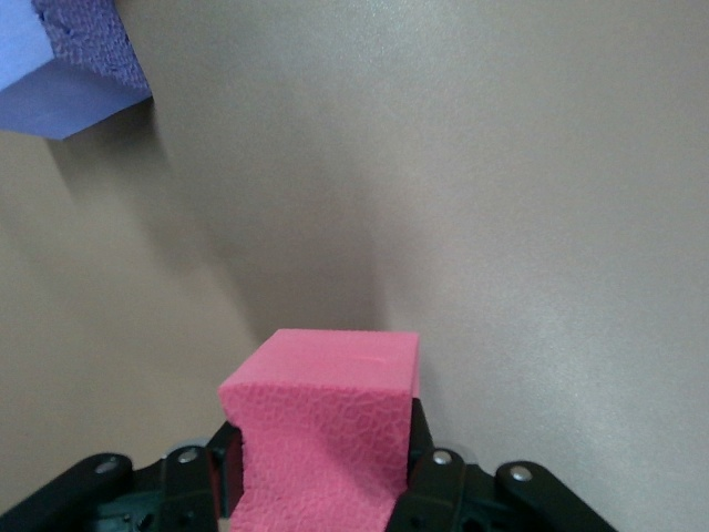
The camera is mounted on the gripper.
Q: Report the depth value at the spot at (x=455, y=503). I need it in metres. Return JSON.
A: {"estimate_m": 0.090}
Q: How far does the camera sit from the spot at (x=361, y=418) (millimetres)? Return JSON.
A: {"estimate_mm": 121}
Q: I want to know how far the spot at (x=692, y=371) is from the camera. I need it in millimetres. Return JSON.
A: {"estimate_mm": 206}
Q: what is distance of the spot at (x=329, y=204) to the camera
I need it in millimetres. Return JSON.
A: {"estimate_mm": 220}
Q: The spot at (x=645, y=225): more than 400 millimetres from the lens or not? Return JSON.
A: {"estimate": false}
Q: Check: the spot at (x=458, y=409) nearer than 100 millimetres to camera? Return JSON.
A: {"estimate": false}
